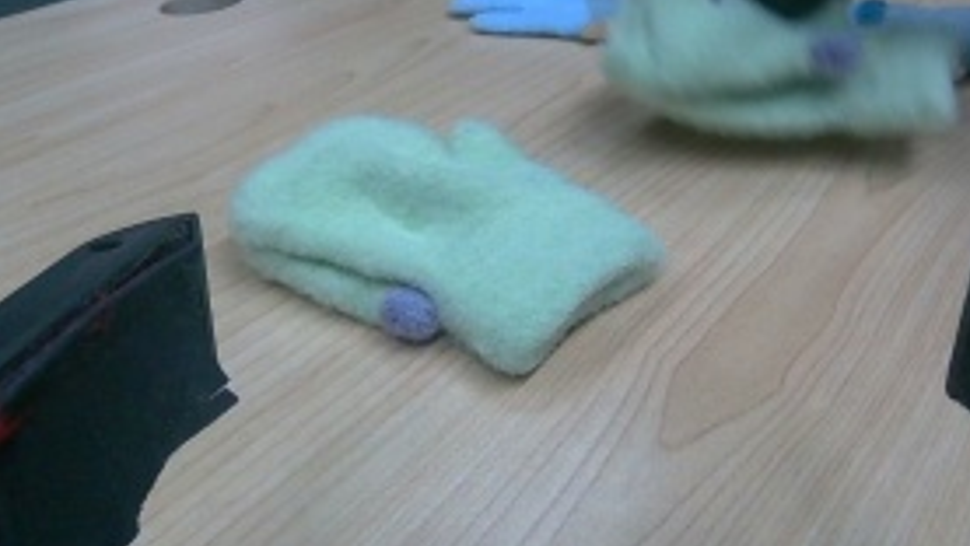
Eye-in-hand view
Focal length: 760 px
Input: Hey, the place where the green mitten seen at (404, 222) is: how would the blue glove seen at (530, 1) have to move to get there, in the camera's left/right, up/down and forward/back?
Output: 3.9 cm to the left, 11.4 cm down, 18.3 cm back
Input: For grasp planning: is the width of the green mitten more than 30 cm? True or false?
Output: false
